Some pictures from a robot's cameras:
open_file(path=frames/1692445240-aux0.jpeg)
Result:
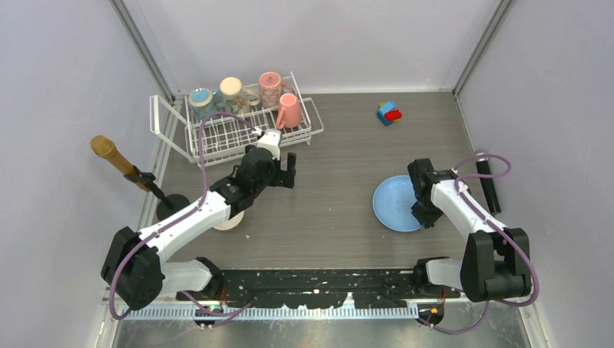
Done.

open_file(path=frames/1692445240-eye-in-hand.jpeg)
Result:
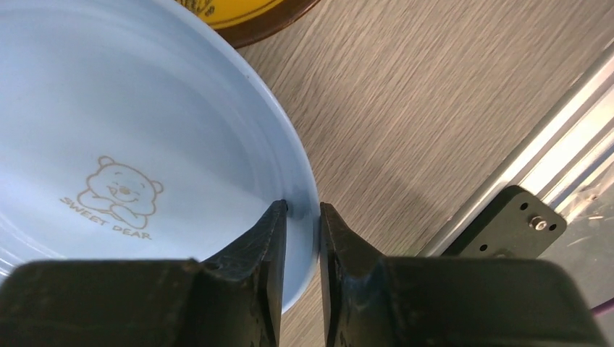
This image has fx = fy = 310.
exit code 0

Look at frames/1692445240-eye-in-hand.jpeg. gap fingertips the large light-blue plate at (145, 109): 3.2 in
